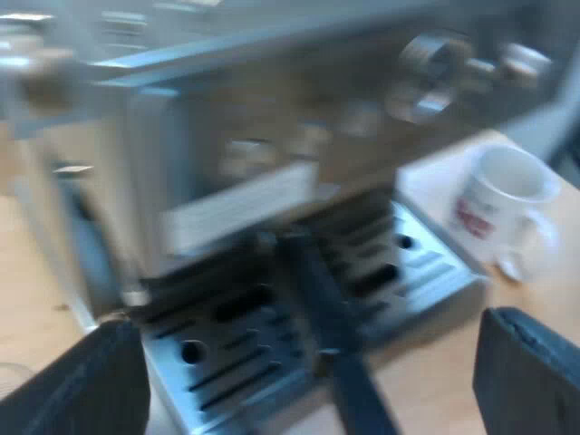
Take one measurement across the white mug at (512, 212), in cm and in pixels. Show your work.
Physical size ≈ 11.3 cm
Edge pixels: (488, 261), (539, 159)
Size in the image = √((539 - 488)² + (261 - 159)²) = 114 px
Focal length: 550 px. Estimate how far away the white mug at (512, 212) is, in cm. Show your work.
Distance from the camera = focal length × physical size / size in the image = 550 × 11.3 / 114 = 54.5 cm
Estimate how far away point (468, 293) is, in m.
0.47
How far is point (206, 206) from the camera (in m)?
0.22
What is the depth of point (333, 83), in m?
0.22
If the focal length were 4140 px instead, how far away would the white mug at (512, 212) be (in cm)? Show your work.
Distance from the camera = focal length × physical size / size in the image = 4140 × 11.3 / 114 = 410.4 cm
